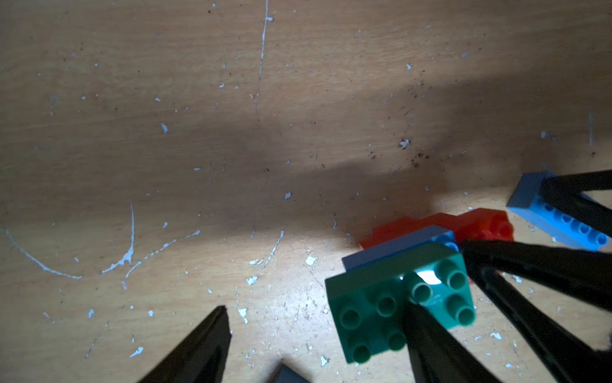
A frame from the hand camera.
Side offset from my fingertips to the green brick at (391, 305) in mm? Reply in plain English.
The left/right displacement of the green brick at (391, 305) relative to the tool tip is 31 millimetres to the right.
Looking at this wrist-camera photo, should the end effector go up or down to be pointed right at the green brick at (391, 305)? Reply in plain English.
Aiming the end effector at the green brick at (391, 305) requires, in the camera image, a move up.
